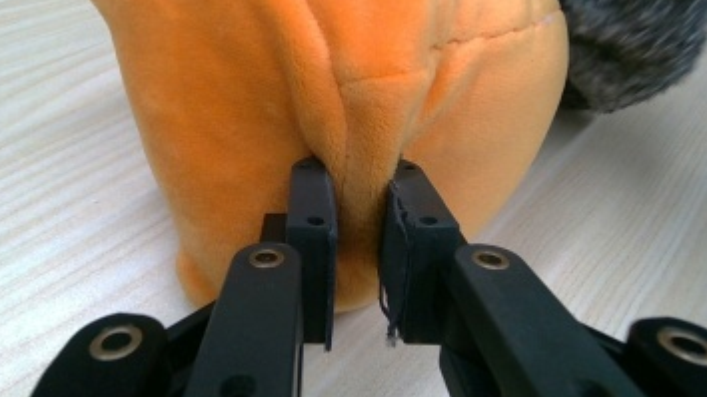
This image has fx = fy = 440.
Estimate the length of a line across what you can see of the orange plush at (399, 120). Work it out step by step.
Actual span ≈ 11.5 cm
Edge pixels: (136, 120), (550, 120)
Span in pixels = 550 - 136 = 414 px
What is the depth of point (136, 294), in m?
0.138
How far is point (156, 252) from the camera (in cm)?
14.7
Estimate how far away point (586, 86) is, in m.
0.171
